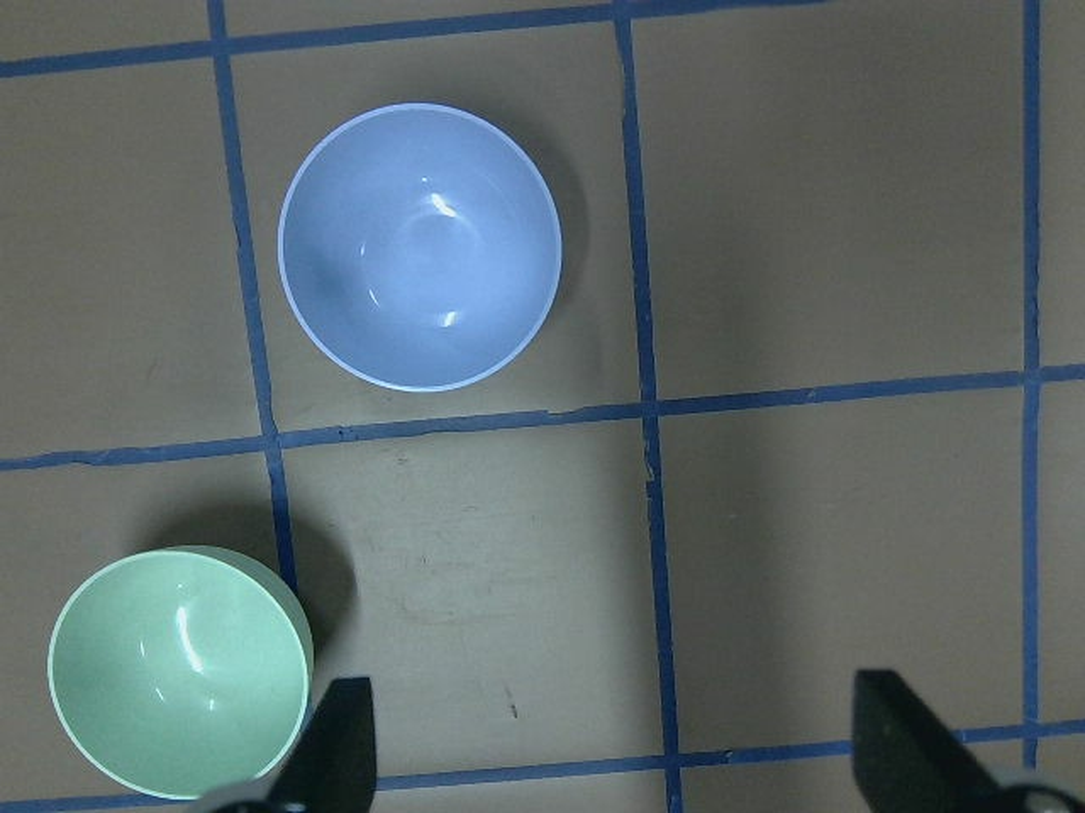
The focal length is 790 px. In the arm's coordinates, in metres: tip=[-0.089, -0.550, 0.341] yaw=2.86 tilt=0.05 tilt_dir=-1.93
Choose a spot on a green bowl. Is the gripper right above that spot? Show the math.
Green bowl: at (182, 644)
Spot straight below the gripper: (569, 463)
Offset right in the picture ~ -0.253 m
Offset up in the picture ~ -0.112 m
Picture right, in the arm's axes = (cos(yaw), sin(yaw)) = (cos(2.86), sin(2.86)) = (-0.961, 0.278)
Picture up, in the arm's axes = (-sin(yaw), cos(yaw)) = (-0.278, -0.961)
Move = offset right * picture right + offset up * picture up = -0.253 * (-0.961, 0.278) + (-0.112) * (-0.278, -0.961) = (0.274, 0.037) m
New position = tip + move = (-0.089, -0.550) + (0.274, 0.037) = (0.185, -0.513) m
Length of the move = sqrt(0.274**2 + 0.037**2) = 0.276 m
Lined up (within 0.02 m)? 0.276 >= 0.02, so no
